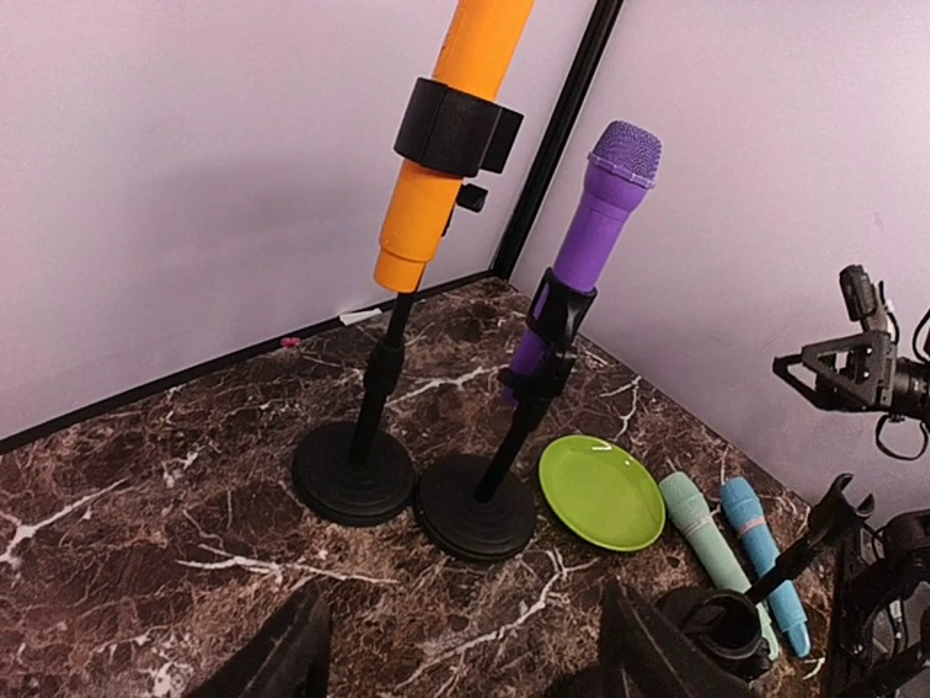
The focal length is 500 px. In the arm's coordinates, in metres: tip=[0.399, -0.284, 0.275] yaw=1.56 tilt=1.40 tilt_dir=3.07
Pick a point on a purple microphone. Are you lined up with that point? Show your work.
Purple microphone: at (625, 156)
Where the gripper would land if lowered straight down: below the picture
Error right in the picture ≈ 0.092 m
Error up in the picture ≈ 0.262 m
Picture right, in the arm's axes = (cos(yaw), sin(yaw)) = (cos(1.56), sin(1.56)) = (0.011, 1.000)
Picture up, in the arm's axes = (-sin(yaw), cos(yaw)) = (-1.000, 0.011)
Move = error right · picture right + error up · picture up = 0.092 · (0.011, 1.000) + 0.262 · (-1.000, 0.011) = (-0.261, 0.095) m
New position = tip + move = (0.399, -0.284) + (-0.261, 0.095) = (0.138, -0.189) m
Distance to move = √((-0.261)² + 0.095²) = 0.278 m
Lined up (within 0.02 m)? 0.278 ≥ 0.02, so no
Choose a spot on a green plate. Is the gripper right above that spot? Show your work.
Green plate: at (599, 487)
Where the gripper would land if lowered straight down: below the picture
Error right in the picture ≈ 0.233 m
Error up in the picture ≈ 0.285 m
Picture right, in the arm's axes = (cos(yaw), sin(yaw)) = (cos(1.56), sin(1.56)) = (0.011, 1.000)
Picture up, in the arm's axes = (-sin(yaw), cos(yaw)) = (-1.000, 0.011)
Move = error right · picture right + error up · picture up = 0.233 · (0.011, 1.000) + 0.285 · (-1.000, 0.011) = (-0.282, 0.236) m
New position = tip + move = (0.399, -0.284) + (-0.282, 0.236) = (0.117, -0.048) m
Distance to move = √((-0.282)² + 0.236²) = 0.368 m
Lined up (within 0.02 m)? 0.368 ≥ 0.02, so no
